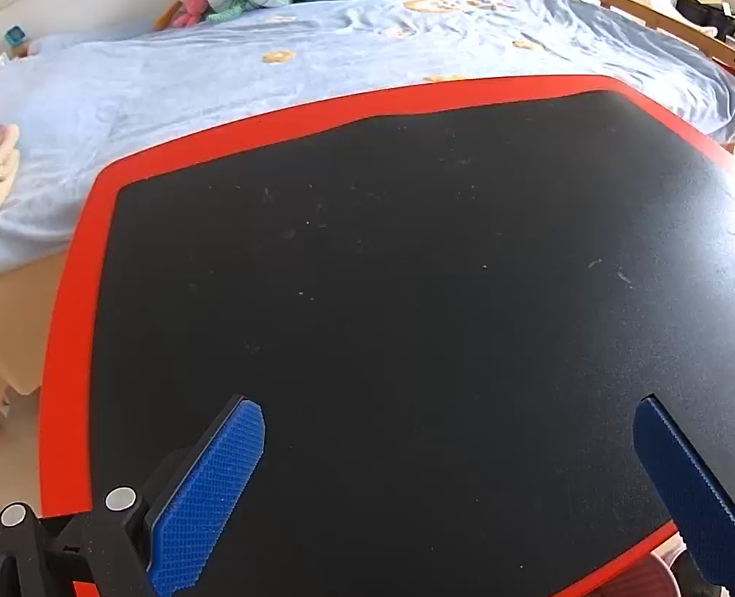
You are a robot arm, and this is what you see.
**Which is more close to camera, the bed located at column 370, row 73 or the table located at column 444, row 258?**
the table

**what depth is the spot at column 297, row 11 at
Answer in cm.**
about 103.2cm

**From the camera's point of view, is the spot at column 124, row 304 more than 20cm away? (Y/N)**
Y

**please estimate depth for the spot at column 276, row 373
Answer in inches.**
about 10.4in

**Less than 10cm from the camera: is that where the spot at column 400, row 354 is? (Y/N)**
N

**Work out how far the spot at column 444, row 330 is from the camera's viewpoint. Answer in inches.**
about 10.8in

